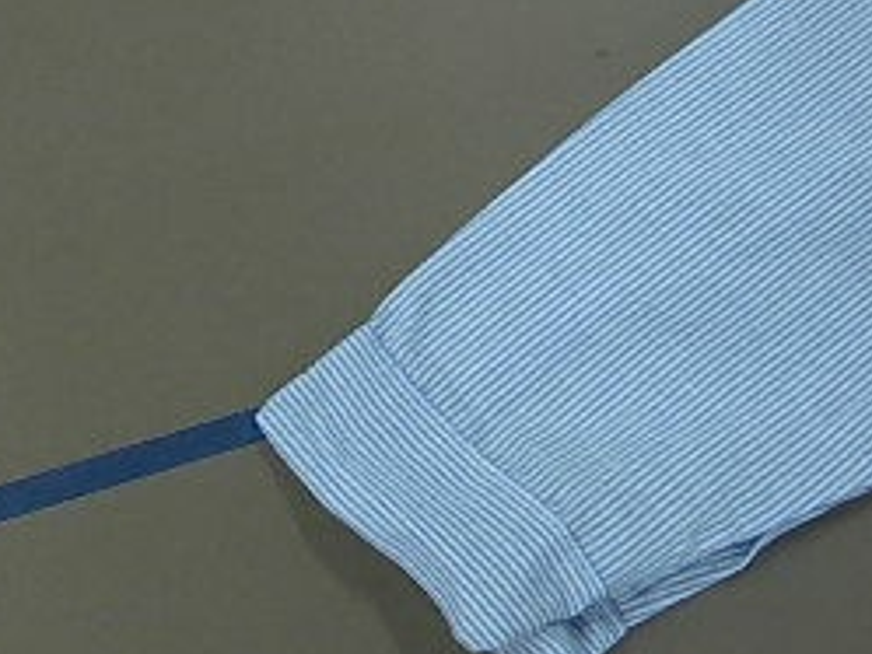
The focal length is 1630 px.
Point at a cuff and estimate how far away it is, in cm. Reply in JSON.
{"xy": [362, 435], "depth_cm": 47.2}
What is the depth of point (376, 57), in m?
0.506
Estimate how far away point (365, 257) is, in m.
0.490
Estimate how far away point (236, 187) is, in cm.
49.4
